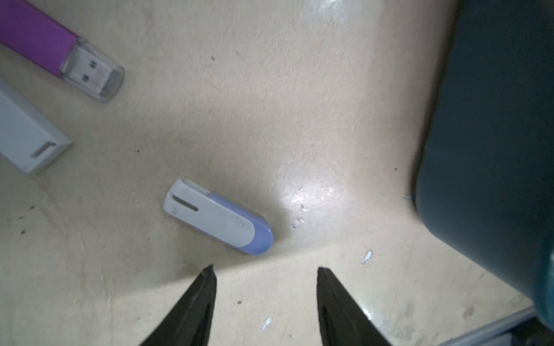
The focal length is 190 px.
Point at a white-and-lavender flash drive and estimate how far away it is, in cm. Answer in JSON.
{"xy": [218, 217], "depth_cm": 9.9}
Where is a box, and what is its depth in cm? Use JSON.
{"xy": [494, 135], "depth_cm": 8.5}
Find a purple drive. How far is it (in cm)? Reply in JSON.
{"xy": [60, 50], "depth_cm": 7.3}
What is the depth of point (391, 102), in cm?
11.3
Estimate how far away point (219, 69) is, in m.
0.090
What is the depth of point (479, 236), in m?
0.090
